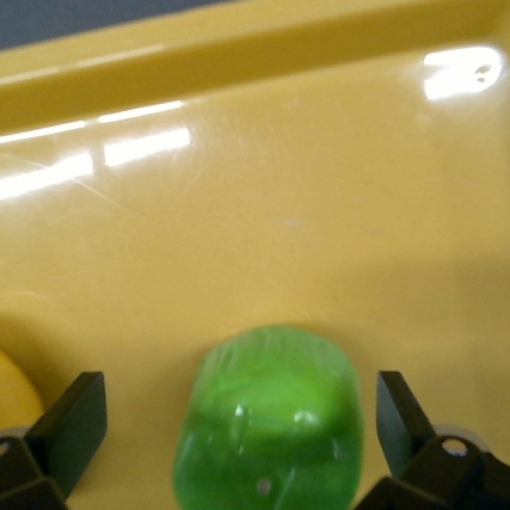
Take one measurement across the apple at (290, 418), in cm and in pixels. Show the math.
Real size ≈ 6.0 cm
Opposite edges: (185, 418), (361, 418)
Apparent size = 361 − 185 = 176 px
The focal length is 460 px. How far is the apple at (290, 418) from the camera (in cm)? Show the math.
Distance from the camera = focal length × real size ÷ apparent size = 460 × 6.0 ÷ 176 = 15.7 cm
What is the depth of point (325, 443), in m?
0.145
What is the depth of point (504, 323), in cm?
20.1
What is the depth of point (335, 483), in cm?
14.5
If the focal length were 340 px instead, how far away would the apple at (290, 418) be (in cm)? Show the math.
Distance from the camera = focal length × real size ÷ apparent size = 340 × 6.0 ÷ 176 = 11.6 cm
